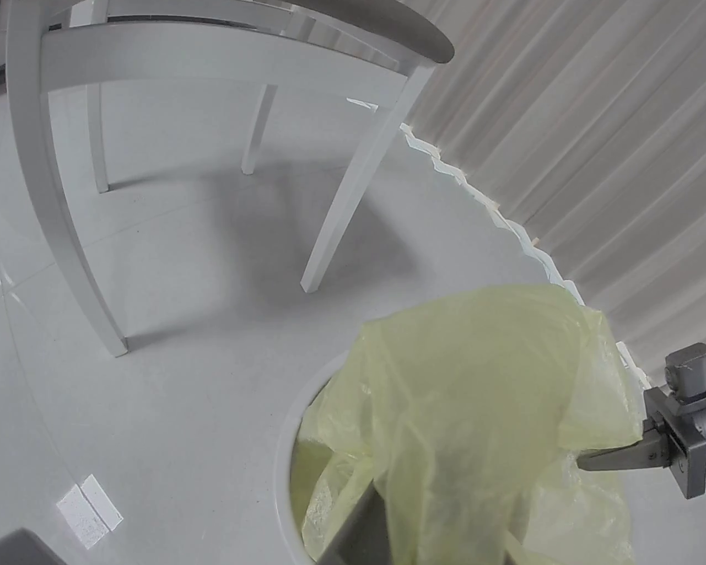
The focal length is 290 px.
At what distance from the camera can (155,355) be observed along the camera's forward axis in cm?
37.7

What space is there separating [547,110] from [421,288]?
3.099ft

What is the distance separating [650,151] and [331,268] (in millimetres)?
1230

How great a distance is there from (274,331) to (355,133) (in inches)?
36.88

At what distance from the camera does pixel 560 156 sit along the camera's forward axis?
0.90m

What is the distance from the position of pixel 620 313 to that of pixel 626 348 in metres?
0.21

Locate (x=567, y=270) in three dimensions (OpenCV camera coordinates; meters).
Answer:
(0.939, -0.072, 1.038)

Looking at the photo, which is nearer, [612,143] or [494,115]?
[612,143]

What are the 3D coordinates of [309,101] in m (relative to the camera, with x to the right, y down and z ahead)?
(-0.213, -0.791, 1.157)

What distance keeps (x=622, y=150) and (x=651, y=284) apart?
58.7 cm

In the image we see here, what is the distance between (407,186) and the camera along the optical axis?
3.251 ft

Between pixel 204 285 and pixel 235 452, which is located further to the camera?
pixel 204 285

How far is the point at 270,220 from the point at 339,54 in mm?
447

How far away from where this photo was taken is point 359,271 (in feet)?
2.07

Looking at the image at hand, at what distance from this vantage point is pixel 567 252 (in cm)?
103.7

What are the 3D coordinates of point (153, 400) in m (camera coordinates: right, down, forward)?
(-0.280, 0.152, 0.339)

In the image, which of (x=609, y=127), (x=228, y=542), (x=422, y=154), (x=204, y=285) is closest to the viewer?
(x=228, y=542)

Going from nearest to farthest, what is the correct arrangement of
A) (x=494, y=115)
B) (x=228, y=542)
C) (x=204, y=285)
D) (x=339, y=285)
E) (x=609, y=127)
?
(x=228, y=542) → (x=204, y=285) → (x=339, y=285) → (x=609, y=127) → (x=494, y=115)

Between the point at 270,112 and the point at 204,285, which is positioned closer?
the point at 204,285

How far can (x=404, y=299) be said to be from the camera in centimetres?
63.5

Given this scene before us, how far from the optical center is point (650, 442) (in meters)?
0.11

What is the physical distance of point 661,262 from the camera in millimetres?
749

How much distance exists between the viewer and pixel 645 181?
71.2 cm
